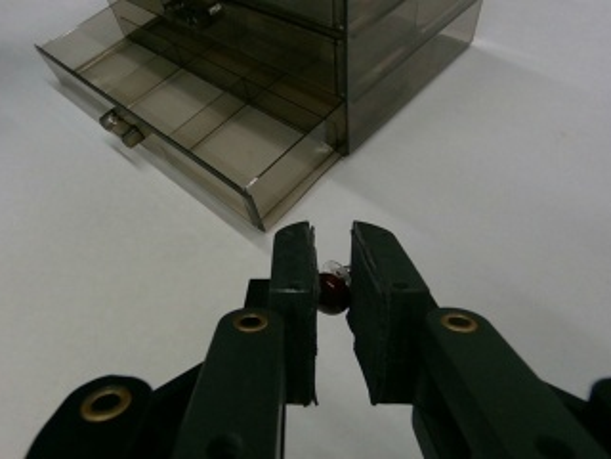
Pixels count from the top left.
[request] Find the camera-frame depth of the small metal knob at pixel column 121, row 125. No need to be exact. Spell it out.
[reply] two hundred forty-two millimetres
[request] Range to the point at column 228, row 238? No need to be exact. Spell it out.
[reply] two hundred eight millimetres
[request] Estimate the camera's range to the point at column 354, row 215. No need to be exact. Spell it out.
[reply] two hundred nine millimetres
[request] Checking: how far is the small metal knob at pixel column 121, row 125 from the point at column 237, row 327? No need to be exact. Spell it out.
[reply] two hundred fourteen millimetres
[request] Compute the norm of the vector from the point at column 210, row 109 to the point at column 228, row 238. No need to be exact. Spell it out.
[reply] one hundred two millimetres
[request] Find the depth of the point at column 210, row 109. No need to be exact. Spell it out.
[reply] two hundred sixty-six millimetres
